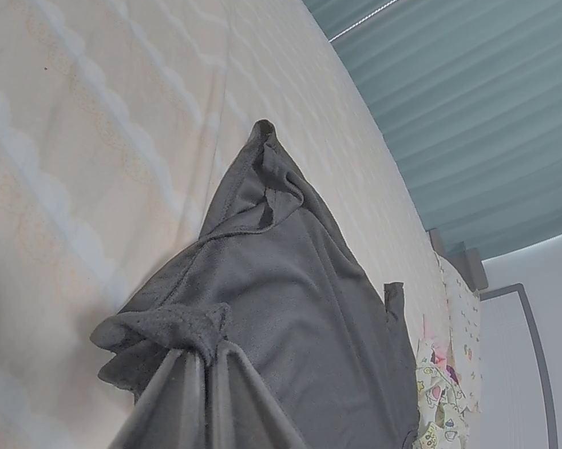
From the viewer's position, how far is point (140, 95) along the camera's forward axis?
0.617 feet

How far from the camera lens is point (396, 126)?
160.9 cm

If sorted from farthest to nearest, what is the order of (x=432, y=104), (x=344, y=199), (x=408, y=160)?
(x=408, y=160) → (x=432, y=104) → (x=344, y=199)

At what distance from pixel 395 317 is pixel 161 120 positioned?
511mm

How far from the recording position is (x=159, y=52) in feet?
0.73

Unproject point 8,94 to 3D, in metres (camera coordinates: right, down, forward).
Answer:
(-0.140, -0.068, 0.104)

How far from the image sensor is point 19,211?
103 mm

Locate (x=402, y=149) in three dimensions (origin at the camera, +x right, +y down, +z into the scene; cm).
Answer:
(71.0, -41.1, 167.9)

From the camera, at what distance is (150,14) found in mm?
228

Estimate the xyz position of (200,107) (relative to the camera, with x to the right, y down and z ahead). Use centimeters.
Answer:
(-6.9, -10.4, 24.5)

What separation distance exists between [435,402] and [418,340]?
0.636 feet

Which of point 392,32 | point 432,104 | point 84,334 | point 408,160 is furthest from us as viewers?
point 408,160

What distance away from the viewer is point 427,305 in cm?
95.8

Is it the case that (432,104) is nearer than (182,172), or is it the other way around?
(182,172)

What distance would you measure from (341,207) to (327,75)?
0.48 m

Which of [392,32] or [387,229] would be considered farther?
[392,32]

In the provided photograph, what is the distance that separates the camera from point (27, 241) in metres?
0.10

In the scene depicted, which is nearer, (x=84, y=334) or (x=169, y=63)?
(x=84, y=334)

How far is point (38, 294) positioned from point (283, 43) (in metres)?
0.61

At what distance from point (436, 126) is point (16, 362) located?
1852 mm

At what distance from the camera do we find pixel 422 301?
0.90 meters

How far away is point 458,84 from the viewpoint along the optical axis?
1.39m

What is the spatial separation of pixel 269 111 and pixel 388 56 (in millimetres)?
1378
